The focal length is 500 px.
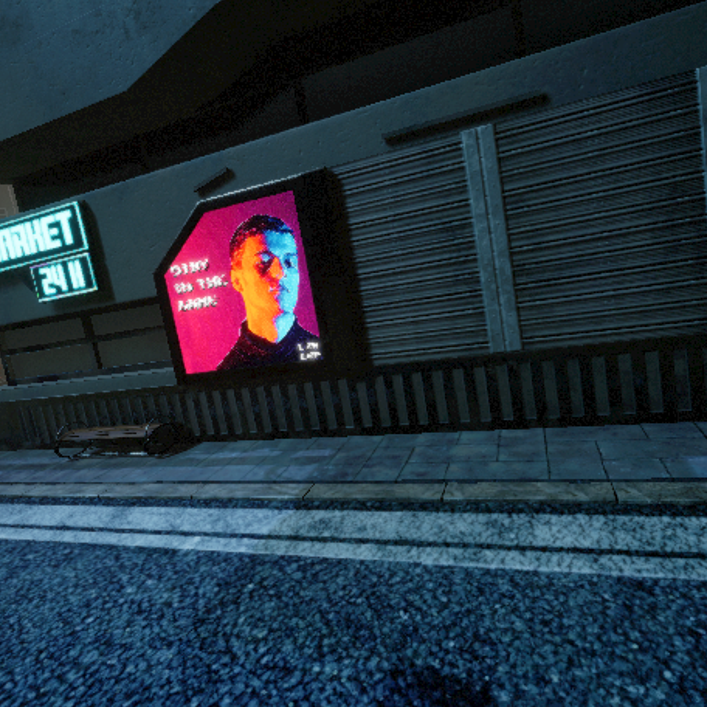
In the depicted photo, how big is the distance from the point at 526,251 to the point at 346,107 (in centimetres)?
326

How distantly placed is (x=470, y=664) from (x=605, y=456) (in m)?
2.47

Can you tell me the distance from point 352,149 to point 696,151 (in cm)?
305

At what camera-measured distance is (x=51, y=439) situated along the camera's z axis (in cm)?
749

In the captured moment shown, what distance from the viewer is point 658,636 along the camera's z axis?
2.46 metres

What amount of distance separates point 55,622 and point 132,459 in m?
3.19

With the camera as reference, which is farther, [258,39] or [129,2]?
[258,39]

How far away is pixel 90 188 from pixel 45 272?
6.64 feet

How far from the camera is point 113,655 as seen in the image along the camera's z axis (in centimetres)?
289

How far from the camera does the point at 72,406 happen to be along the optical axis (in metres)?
7.20

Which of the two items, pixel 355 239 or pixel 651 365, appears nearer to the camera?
pixel 651 365

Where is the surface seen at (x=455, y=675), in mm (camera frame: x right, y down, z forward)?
(473, 1511, 2406)

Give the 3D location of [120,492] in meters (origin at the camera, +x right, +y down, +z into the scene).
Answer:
(-2.55, 1.50, 5.35)

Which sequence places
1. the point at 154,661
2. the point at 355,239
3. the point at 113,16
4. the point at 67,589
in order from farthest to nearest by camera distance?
the point at 113,16
the point at 355,239
the point at 67,589
the point at 154,661

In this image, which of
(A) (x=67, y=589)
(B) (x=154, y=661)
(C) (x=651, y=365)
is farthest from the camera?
(C) (x=651, y=365)

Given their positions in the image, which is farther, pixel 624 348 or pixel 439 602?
pixel 624 348

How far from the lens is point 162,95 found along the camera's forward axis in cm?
627

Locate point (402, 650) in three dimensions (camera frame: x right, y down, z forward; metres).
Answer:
(0.24, 1.52, 2.60)

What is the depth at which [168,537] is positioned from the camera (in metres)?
4.21

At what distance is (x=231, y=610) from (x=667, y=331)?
4265 mm

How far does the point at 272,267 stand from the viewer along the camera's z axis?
5737 mm

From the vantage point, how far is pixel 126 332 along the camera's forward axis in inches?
275

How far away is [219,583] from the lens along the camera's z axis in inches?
135
